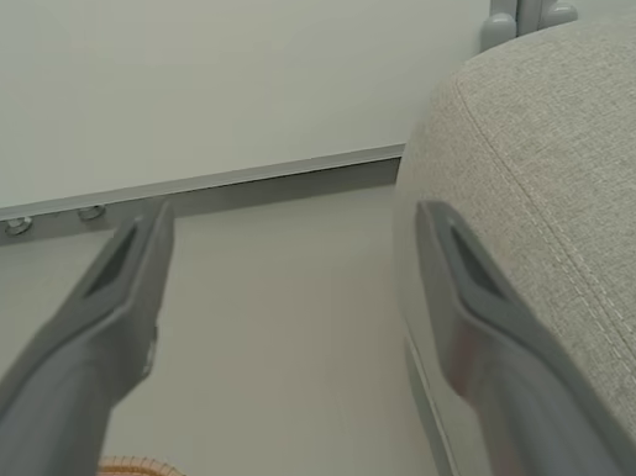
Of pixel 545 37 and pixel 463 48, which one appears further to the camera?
pixel 463 48

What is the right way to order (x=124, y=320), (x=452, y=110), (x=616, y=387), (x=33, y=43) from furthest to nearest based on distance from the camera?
(x=33, y=43)
(x=452, y=110)
(x=616, y=387)
(x=124, y=320)

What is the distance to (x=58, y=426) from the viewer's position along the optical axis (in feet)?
0.23

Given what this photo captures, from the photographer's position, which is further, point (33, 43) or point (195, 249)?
point (195, 249)

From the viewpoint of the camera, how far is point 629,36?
0.38 m

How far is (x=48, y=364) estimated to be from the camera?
76mm

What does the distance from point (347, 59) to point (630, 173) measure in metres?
0.46

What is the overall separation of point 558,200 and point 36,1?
0.56m

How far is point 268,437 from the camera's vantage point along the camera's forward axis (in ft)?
1.97

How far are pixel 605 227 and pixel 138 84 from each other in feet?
1.81

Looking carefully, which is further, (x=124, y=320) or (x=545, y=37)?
(x=545, y=37)

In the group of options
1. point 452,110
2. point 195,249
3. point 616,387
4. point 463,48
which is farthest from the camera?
point 195,249

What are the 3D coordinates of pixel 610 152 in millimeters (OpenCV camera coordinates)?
(146, -43, 310)

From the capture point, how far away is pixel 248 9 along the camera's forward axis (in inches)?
25.29

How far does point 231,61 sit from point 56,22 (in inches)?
7.82

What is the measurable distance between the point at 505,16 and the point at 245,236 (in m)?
0.42

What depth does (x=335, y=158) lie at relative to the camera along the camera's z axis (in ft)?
2.60

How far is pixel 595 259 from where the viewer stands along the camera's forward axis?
0.918 feet

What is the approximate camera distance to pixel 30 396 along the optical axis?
0.234 feet

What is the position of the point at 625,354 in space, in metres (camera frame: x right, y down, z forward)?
(0.121, 0.045, 0.253)

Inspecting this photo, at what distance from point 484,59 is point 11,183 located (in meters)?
0.61

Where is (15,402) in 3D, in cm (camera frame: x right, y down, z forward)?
(-3.5, 1.9, 7.1)

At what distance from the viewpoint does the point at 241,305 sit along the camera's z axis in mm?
724
